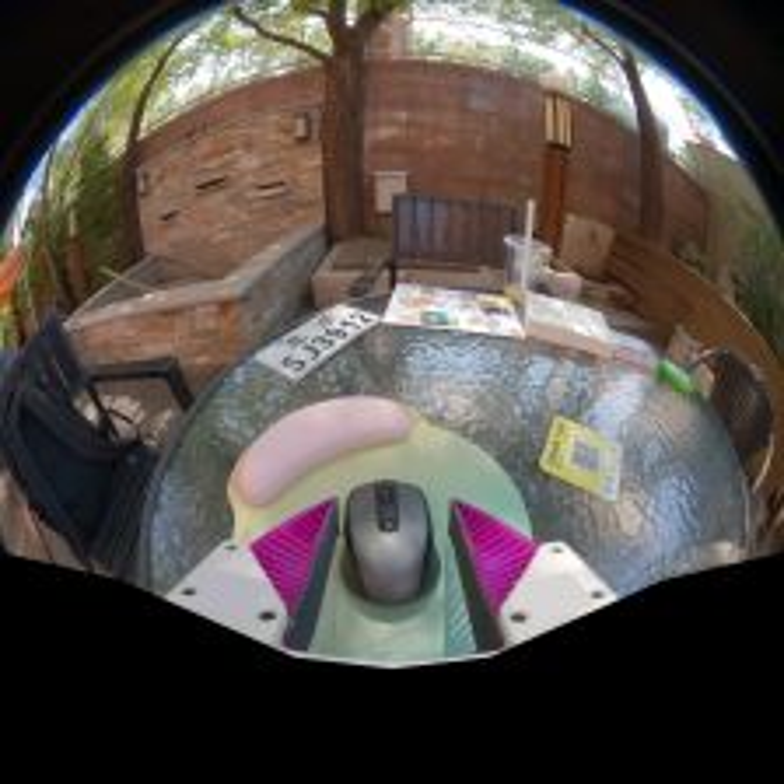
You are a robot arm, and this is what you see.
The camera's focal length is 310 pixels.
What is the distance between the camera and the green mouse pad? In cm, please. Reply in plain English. The camera is separated from the green mouse pad by 25.0 cm.
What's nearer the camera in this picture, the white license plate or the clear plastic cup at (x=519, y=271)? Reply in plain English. Comparing the white license plate with the clear plastic cup at (x=519, y=271), the nearer to the camera is the white license plate.
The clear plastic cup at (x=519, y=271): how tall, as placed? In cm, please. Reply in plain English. As it sits, the clear plastic cup at (x=519, y=271) is 11.5 cm tall.
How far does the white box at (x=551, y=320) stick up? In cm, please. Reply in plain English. As it sits, the white box at (x=551, y=320) is 3.5 cm tall.
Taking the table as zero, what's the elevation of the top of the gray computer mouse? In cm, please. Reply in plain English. The top of the gray computer mouse is 4.4 cm above the table.
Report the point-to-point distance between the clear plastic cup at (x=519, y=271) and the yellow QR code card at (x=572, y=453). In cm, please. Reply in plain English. From the clear plastic cup at (x=519, y=271) to the yellow QR code card at (x=572, y=453) it is 35.2 cm.
